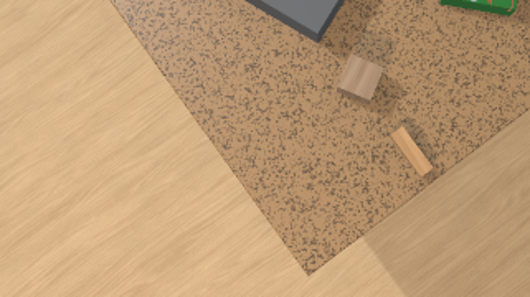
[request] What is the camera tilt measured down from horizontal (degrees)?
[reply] 84 deg
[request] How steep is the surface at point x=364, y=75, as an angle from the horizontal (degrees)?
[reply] 0 deg
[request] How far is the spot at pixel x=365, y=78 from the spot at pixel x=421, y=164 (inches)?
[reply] 5.0 inches
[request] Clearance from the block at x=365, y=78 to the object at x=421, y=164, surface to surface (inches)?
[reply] 1.9 inches
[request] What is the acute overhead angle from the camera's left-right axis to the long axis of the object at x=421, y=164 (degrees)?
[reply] 55 deg
